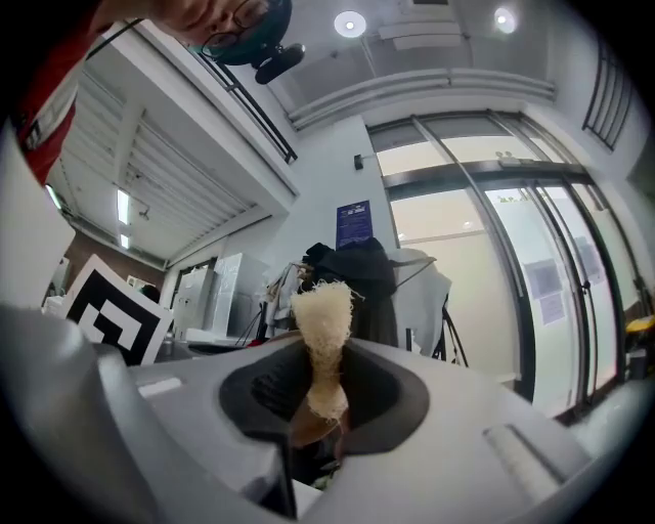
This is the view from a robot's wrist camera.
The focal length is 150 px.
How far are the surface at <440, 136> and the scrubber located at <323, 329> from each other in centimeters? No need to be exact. 311 cm.
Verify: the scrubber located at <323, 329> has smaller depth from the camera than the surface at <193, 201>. Yes.
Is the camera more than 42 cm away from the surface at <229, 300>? Yes.
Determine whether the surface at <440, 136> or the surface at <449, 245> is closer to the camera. The surface at <449, 245>.
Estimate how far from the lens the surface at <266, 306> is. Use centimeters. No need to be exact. 104 cm.
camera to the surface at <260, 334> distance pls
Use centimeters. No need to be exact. 92 cm.
